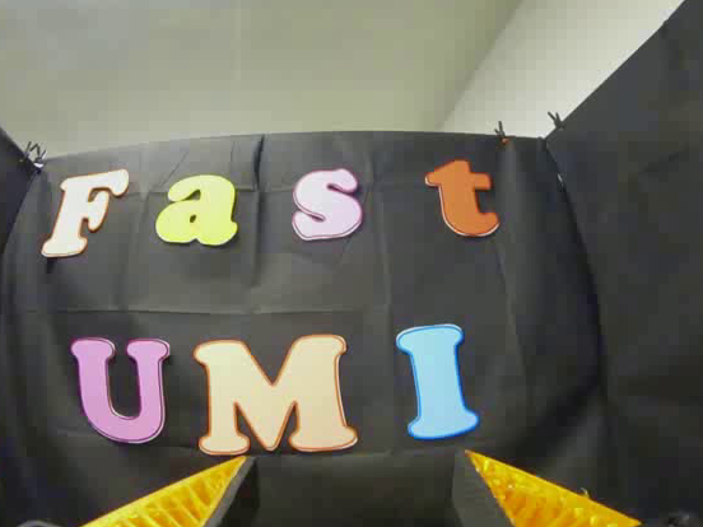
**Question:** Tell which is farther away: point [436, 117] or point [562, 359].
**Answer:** point [436, 117]

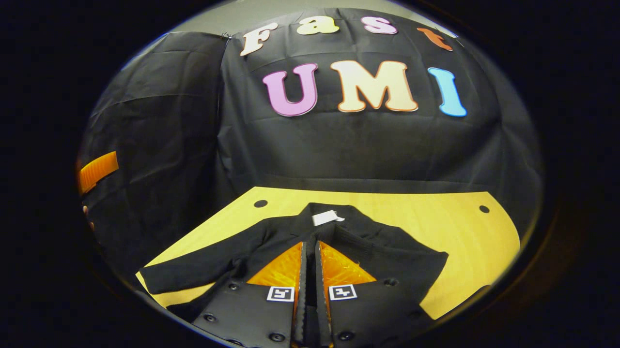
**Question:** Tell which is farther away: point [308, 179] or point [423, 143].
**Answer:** point [308, 179]

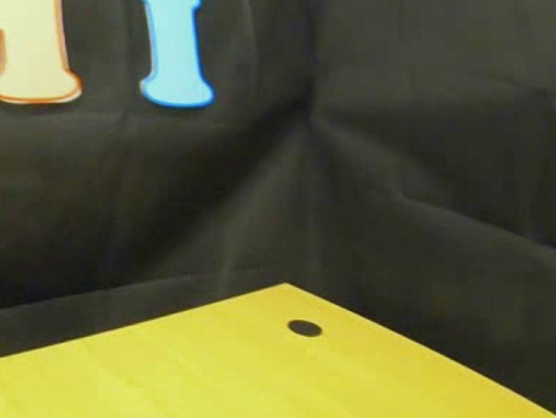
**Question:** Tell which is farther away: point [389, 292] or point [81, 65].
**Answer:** point [389, 292]

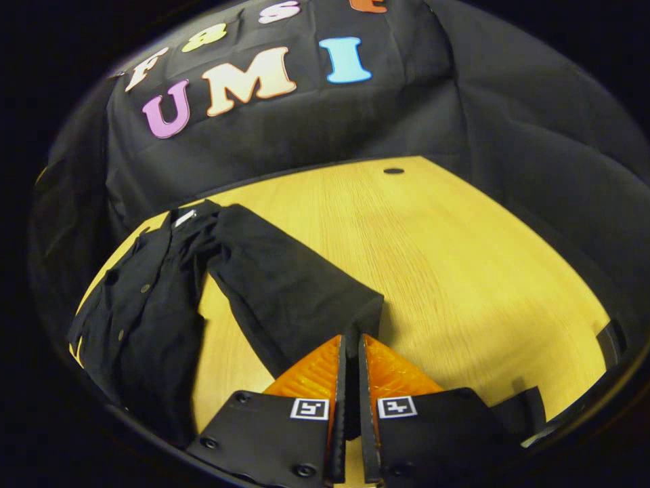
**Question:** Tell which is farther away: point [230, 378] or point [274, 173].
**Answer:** point [274, 173]

